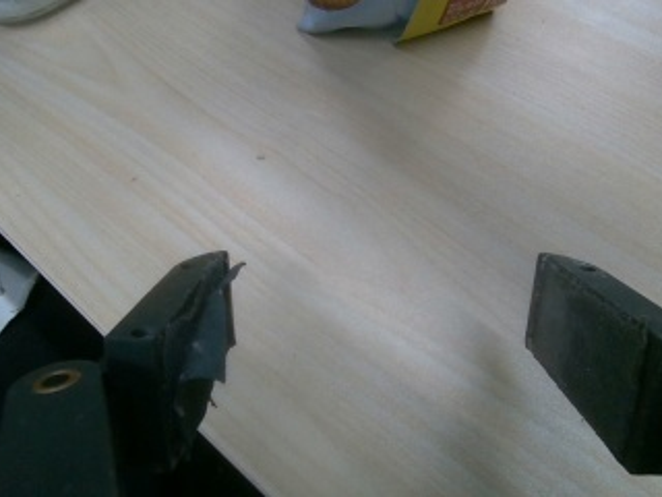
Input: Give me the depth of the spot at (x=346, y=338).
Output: About 0.119 meters
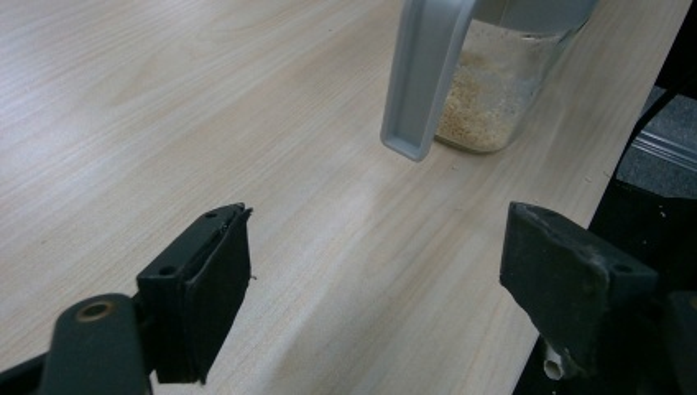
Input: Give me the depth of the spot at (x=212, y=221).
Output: About 0.084 meters
